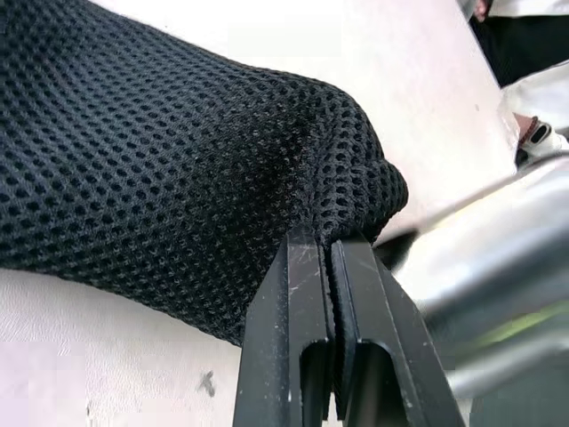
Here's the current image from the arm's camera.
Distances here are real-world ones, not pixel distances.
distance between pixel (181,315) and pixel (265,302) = 4.4 cm
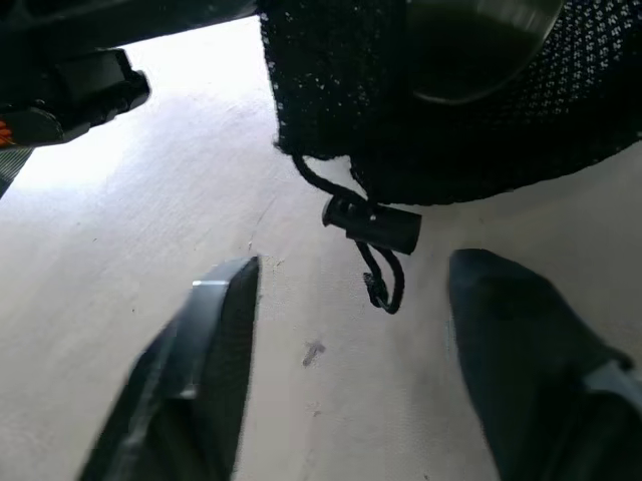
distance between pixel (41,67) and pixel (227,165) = 10.8 cm
